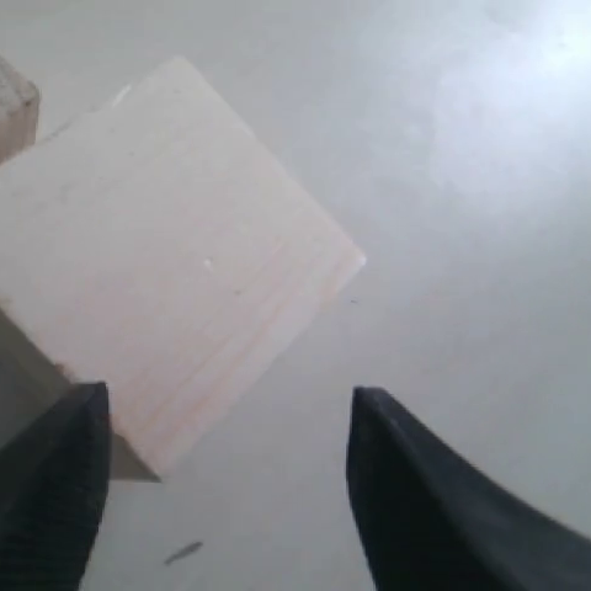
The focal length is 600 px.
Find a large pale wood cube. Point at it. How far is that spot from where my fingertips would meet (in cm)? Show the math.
Where the fingertips would meet: pixel (238, 429), depth ≈ 12.0 cm
Large pale wood cube: pixel (147, 255), depth ≈ 14.3 cm
Ahead = object depth - fingertip depth = 14.3 - 12.0 = 2.3 cm
Right of the fingertips ≈ -2.1 cm
Down from the fingertips ≈ -3.5 cm
Distance = √(ahead² + right² + down²) = √(2.3² + (-2.1)² + (-3.5)²) = 4.7 cm
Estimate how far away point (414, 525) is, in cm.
8.6
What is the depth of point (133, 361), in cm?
13.5
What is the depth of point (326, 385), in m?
0.234
